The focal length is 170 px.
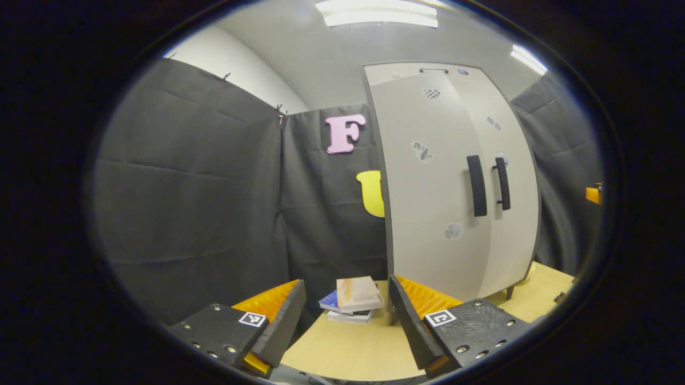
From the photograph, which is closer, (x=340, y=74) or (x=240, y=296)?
(x=240, y=296)

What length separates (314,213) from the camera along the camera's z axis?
106.3 cm

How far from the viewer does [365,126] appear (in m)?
1.138

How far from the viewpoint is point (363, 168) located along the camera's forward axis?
3.577 feet

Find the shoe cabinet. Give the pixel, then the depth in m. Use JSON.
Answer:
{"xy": [454, 176], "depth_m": 0.330}

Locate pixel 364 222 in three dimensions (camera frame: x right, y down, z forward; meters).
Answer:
(0.135, 0.195, 1.034)

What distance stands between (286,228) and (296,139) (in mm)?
721

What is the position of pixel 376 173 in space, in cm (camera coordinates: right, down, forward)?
(21.1, -15.1, 104.5)

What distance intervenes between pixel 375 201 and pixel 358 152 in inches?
15.58

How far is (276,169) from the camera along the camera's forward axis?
1.087 metres

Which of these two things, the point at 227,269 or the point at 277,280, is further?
the point at 277,280

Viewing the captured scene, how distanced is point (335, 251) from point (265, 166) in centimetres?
76.1

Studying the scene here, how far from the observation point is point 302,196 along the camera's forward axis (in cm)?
108.3

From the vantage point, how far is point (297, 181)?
1.101 m

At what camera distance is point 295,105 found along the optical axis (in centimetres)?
218.2

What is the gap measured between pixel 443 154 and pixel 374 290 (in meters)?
0.673

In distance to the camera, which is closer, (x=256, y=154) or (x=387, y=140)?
(x=387, y=140)

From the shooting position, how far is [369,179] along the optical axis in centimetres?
104.9
